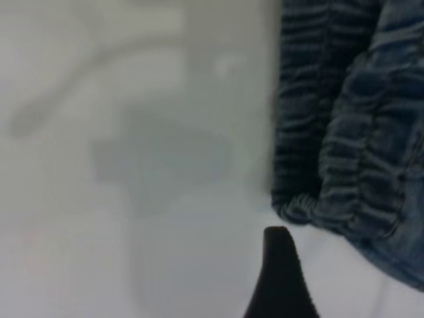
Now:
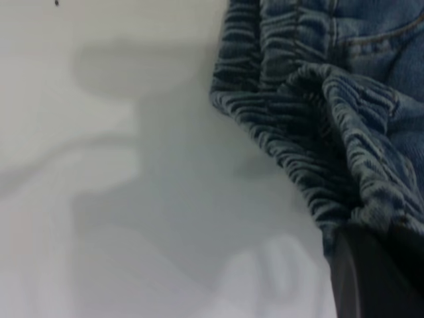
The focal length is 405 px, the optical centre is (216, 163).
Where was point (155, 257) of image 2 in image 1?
[204, 92]
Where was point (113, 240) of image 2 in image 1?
[155, 68]
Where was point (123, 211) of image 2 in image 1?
[166, 32]
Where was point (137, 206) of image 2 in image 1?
[183, 26]
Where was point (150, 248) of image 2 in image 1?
[199, 81]
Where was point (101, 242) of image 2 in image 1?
[141, 69]
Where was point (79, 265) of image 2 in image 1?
[118, 96]
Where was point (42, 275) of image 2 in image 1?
[76, 104]
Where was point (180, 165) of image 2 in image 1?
out of view
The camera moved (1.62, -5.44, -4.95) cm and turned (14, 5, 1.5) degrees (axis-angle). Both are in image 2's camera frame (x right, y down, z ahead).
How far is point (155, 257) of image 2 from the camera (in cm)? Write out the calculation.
Match in image 1: (204, 92)
Lens distortion: small
Without the rotation = (204, 92) rotated by (-14, -5, -1.5) degrees = (168, 192)
Disparity in y = 192 - 257 = -65 px
Pixels from centre = 192 - 163 = 29 px
Depth = (focal length * move down - pixels from centre * move ahead) / disparity = (405 * (-5.44) - 29 * (-4.95)) / (-65) = (-2203.2 - (-143.55)) / (-65) = -2059.65 / (-65) = 31.7 cm
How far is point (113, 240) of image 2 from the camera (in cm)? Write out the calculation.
Match in image 1: (155, 68)
Lens distortion: small
Without the rotation = (155, 68) rotated by (-14, -5, -1.5) degrees = (119, 170)
Disparity in y = 170 - 240 = -70 px
Pixels from centre = 170 - 163 = 7 px
Depth = (focal length * move down - pixels from centre * move ahead) / disparity = (405 * (-5.44) - 7 * (-4.95)) / (-70) = (-2203.2 - (-34.65)) / (-70) = -2168.55 / (-70) = 31.0 cm
